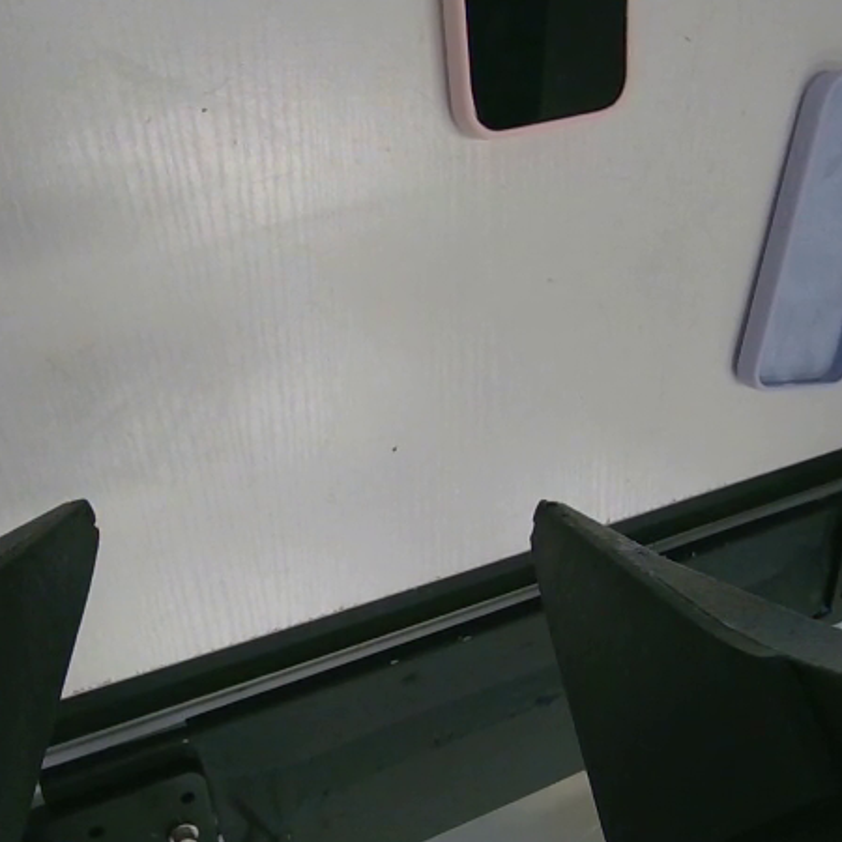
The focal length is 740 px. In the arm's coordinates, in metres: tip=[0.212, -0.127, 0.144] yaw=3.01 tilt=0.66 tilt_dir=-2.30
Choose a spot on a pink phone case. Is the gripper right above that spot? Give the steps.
Pink phone case: pixel (448, 10)
Going straight down, the gripper lands at: (171, 364)
Error right in the image ≈ 0.101 m
Error up in the image ≈ 0.117 m
Image right, in the arm's axes = (cos(yaw), sin(yaw)) = (cos(3.01), sin(3.01)) = (-0.991, 0.131)
Image up, in the arm's axes = (-sin(yaw), cos(yaw)) = (-0.131, -0.991)
Move = error right × image right + error up × image up = 0.101 × (-0.991, 0.131) + 0.117 × (-0.131, -0.991) = (-0.115, -0.103) m
New position = tip + move = (0.212, -0.127) + (-0.115, -0.103) = (0.097, -0.230) m
Distance to move = √((-0.115)² + (-0.103)²) = 0.154 m
Lined up (within 0.02 m)? 0.154 ≥ 0.02, so no
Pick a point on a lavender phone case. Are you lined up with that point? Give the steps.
Lavender phone case: pixel (837, 201)
Going straight down, the gripper lands at: (171, 364)
Error right in the image ≈ 0.333 m
Error up in the image ≈ 0.051 m
Image right, in the arm's axes = (cos(yaw), sin(yaw)) = (cos(3.01), sin(3.01)) = (-0.991, 0.131)
Image up, in the arm's axes = (-sin(yaw), cos(yaw)) = (-0.131, -0.991)
Move = error right × image right + error up × image up = 0.333 × (-0.991, 0.131) + 0.051 × (-0.131, -0.991) = (-0.337, -0.007) m
New position = tip + move = (0.212, -0.127) + (-0.337, -0.007) = (-0.125, -0.134) m
Distance to move = √((-0.337)² + (-0.007)²) = 0.337 m
Lined up (within 0.02 m)? 0.337 ≥ 0.02, so no
